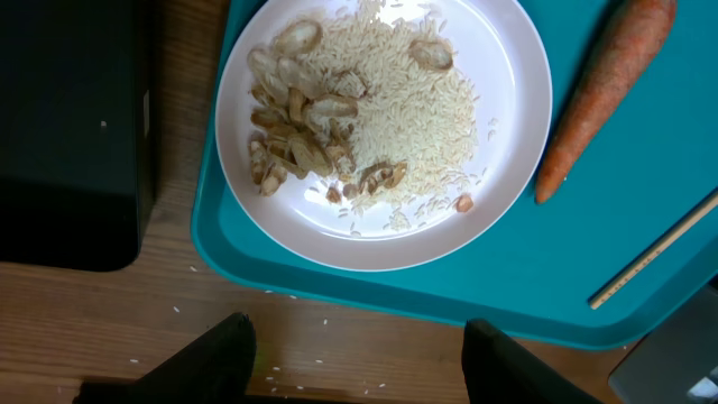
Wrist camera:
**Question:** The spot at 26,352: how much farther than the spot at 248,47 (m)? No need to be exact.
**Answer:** approximately 0.12m

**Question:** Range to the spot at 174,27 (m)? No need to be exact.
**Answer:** approximately 0.18m

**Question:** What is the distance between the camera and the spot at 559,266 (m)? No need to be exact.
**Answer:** approximately 0.30m

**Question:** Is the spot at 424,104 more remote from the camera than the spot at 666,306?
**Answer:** no

